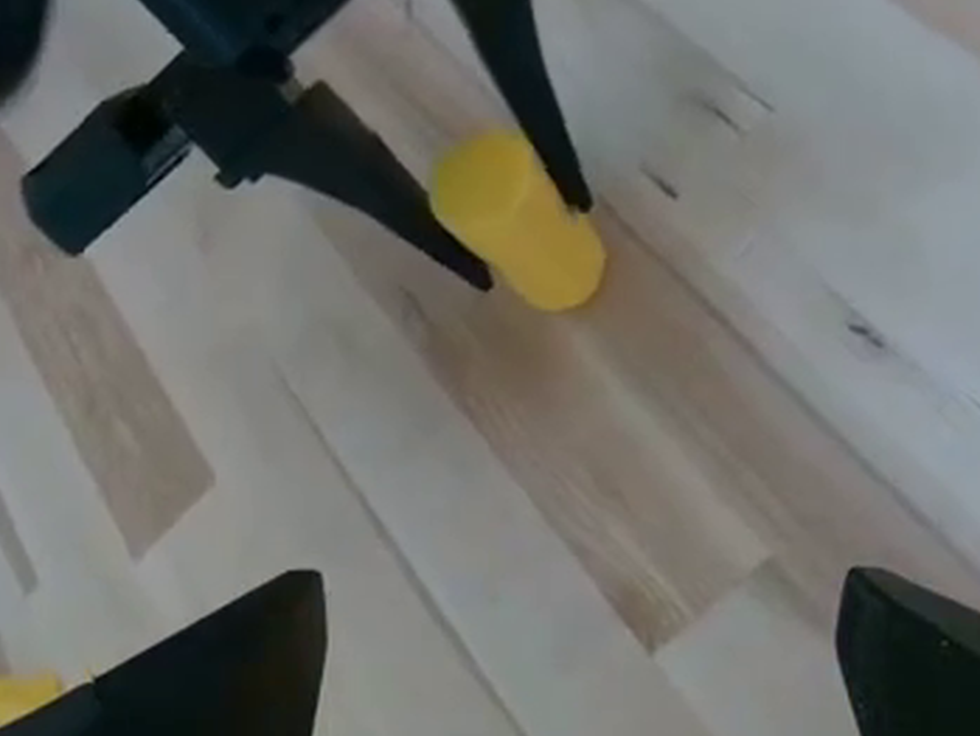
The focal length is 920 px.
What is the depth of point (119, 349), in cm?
36.7
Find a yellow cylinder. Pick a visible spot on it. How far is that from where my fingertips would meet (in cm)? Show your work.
Where the fingertips would meet: at (587, 611), depth ≈ 10.9 cm
Yellow cylinder: at (498, 206), depth ≈ 23.3 cm
Ahead = object depth - fingertip depth = 23.3 - 10.9 = 12.4 cm
Right of the fingertips ≈ -1.1 cm
Down from the fingertips ≈ -8.2 cm
Distance = √(ahead² + right² + down²) = √(12.4² + (-1.1)² + (-8.2)²) = 14.9 cm
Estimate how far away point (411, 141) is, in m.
0.325
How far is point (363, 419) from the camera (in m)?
0.311
